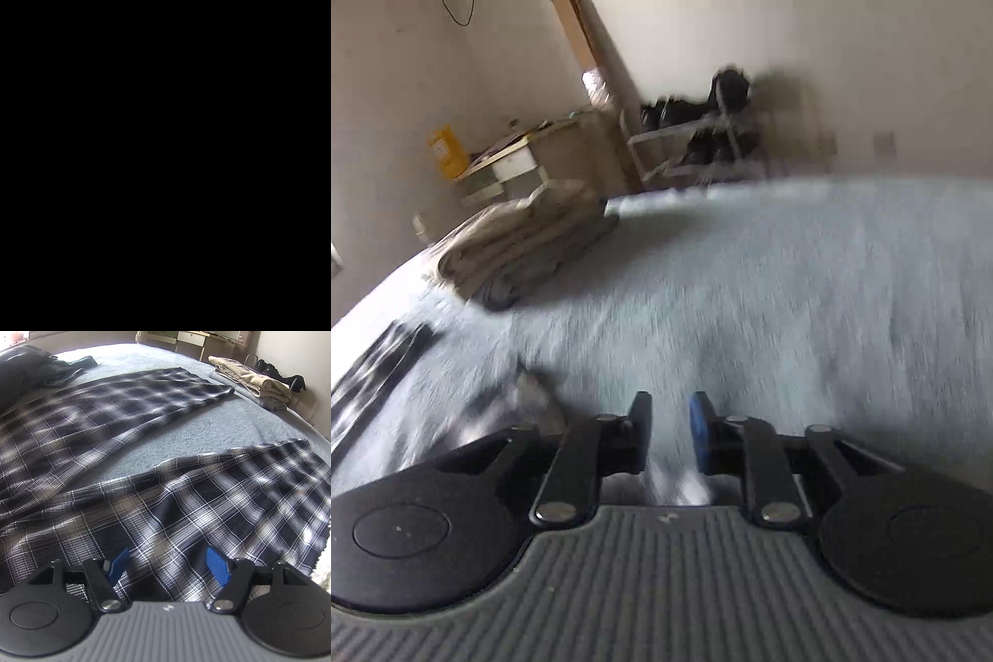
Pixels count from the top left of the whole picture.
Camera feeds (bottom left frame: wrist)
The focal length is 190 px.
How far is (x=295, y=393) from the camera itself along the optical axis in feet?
3.67

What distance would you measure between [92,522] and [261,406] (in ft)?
1.70

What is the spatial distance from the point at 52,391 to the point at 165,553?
0.41 meters

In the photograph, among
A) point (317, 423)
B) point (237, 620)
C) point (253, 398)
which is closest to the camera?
point (237, 620)

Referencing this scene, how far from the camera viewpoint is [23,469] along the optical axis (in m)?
0.17

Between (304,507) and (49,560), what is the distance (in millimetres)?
324

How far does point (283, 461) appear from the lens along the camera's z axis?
293 mm

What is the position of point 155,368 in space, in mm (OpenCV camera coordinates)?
(-30, -393, 487)

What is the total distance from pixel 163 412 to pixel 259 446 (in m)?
0.17

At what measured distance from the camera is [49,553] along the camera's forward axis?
13.5cm

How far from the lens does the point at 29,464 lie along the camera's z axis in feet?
0.59

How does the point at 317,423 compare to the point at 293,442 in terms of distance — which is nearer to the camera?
the point at 293,442

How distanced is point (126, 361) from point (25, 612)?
685 millimetres

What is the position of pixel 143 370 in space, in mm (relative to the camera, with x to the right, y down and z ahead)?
(-64, -359, 453)

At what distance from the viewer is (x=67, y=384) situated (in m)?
0.35

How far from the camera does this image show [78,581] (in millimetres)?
79

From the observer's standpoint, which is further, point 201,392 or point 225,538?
point 201,392

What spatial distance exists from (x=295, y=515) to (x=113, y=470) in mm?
244

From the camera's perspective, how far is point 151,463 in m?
0.23

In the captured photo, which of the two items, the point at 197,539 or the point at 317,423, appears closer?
the point at 197,539

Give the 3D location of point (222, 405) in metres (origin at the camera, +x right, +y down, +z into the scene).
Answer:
(0.125, -0.203, 0.376)

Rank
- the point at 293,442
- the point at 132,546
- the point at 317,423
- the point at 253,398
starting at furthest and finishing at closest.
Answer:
the point at 317,423
the point at 253,398
the point at 293,442
the point at 132,546

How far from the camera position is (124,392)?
1.097 feet
